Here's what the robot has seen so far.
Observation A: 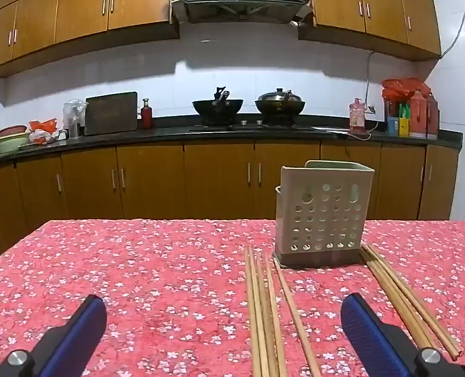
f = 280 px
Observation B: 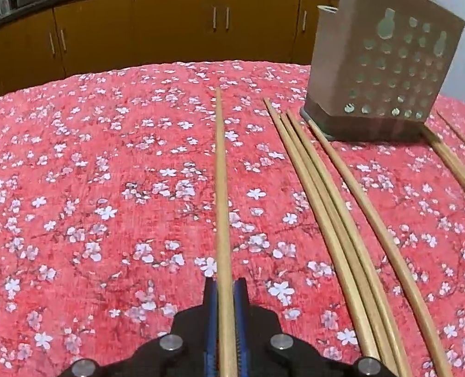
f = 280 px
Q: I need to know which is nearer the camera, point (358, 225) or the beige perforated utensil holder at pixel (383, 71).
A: That would be point (358, 225).
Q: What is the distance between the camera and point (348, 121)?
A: 221 millimetres.
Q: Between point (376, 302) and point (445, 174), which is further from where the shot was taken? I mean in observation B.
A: Farther: point (445, 174)
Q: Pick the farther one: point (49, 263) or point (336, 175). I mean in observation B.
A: Point (336, 175) lies farther out.
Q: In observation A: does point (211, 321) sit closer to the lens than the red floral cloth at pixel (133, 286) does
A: Yes
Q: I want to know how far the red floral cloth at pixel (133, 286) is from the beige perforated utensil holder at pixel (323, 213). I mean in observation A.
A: My estimate is 271 millimetres.
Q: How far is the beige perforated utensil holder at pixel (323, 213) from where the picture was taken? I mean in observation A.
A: It's roughly 371 millimetres from the lens.
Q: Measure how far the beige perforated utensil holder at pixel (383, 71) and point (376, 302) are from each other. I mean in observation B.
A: Close to 173 millimetres.
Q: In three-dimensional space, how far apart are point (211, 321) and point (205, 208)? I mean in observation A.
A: Approximately 1329 millimetres.
